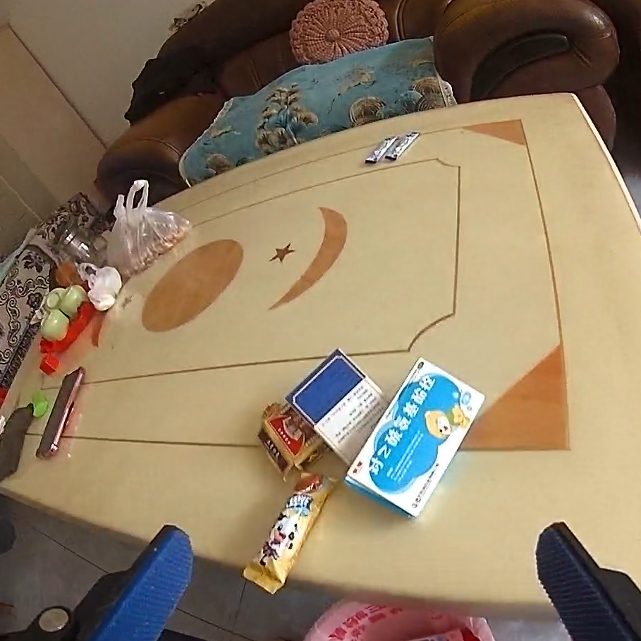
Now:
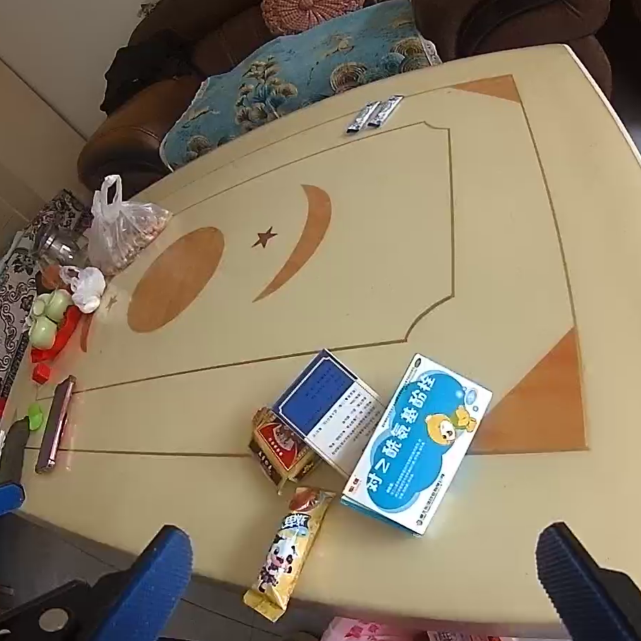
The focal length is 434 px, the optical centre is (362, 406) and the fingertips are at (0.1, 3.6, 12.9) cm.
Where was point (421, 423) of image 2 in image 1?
[420, 417]
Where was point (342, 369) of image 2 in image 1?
[352, 367]
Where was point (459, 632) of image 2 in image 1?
[441, 633]
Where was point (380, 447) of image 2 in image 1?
[383, 435]
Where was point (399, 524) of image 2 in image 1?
[396, 505]
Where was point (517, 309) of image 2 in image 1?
[510, 327]
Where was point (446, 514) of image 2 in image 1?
[438, 502]
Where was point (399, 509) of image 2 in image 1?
[397, 491]
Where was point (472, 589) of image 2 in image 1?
[459, 571]
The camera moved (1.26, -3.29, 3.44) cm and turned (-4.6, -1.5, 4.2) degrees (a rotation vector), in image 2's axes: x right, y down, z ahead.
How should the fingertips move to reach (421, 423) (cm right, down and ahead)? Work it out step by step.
Same point in image 1: (420, 417)
Lens distortion: small
Corrected for the turn = (420, 417) rotated by (4.6, 1.5, -4.2) degrees = (431, 377)
Parallax in y = 377 − 423 = -46 px
Pixels from centre = 377 − 406 = -29 px
Depth = (focal length × move down − pixels from centre × move ahead) / parallax = (434 × (-3.29) − (-29) × 3.44) / (-46) = (-1427.86 − (-99.76)) / (-46) = -1328.1 / (-46) = 28.9 cm
Right of the camera = (x − centre x) × depth / focal length = (421 − 362) × 28.9 / 434 = 3.9 cm
Down from the camera = (y − centre y) × depth / focal length = (423 − 406) × 28.9 / 434 = 1.1 cm
Offset = (right, down, depth) − fingertips = (3.9, 1.1, 28.9) − (0.1, 3.6, 12.9) = (3.8, -2.5, 16.0) cm
Between the fingers? no
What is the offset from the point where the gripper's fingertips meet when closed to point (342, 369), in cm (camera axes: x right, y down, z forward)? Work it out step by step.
Same point in image 1: (352, 367)
Lens distortion: small
Corrected for the turn = (352, 367) rotated by (4.6, 1.5, -4.2) degrees = (359, 332)
Parallax in y = 332 − 369 = -37 px
Pixels from centre = 332 − 406 = -74 px
Depth = (focal length × move down − pixels from centre × move ahead) / parallax = (434 × (-3.29) − (-74) × 3.44) / (-37) = (-1427.86 − (-254.56)) / (-37) = -1173.3 / (-37) = 31.7 cm
Right of the camera = (x − centre x) × depth / focal length = (342 − 362) × 31.7 / 434 = -1.5 cm
Down from the camera = (y − centre y) × depth / focal length = (369 − 406) × 31.7 / 434 = -2.7 cm
Offset = (right, down, depth) − fingertips = (-1.5, -2.7, 31.7) − (0.1, 3.6, 12.9) = (-1.6, -6.3, 18.8) cm
Between the fingers? no
